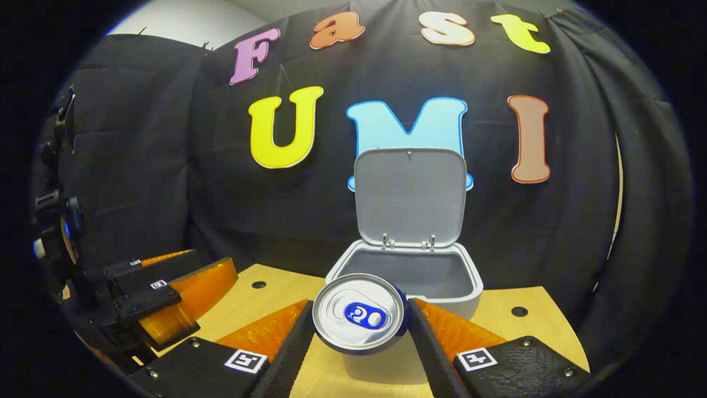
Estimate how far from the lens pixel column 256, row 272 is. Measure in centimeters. 77.8 centimeters
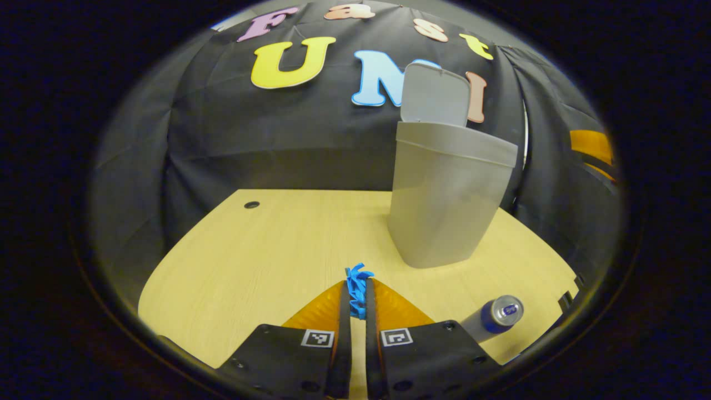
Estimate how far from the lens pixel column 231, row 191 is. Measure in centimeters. 65.5 centimeters
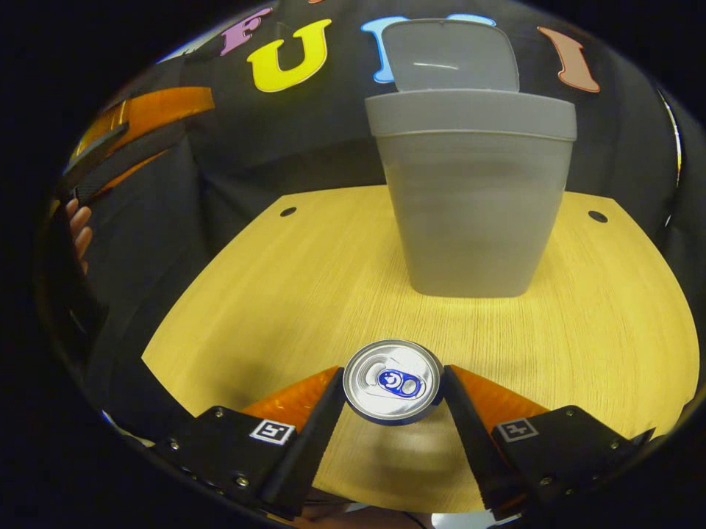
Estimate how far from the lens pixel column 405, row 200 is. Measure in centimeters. 22.2 centimeters
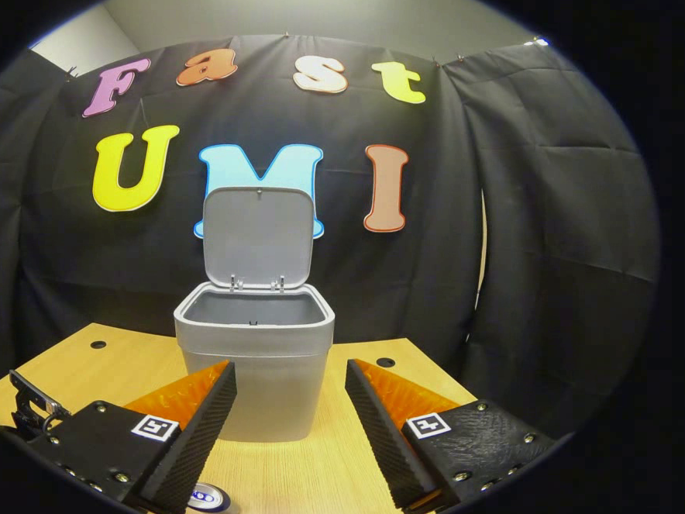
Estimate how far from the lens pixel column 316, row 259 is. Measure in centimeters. 67.7 centimeters
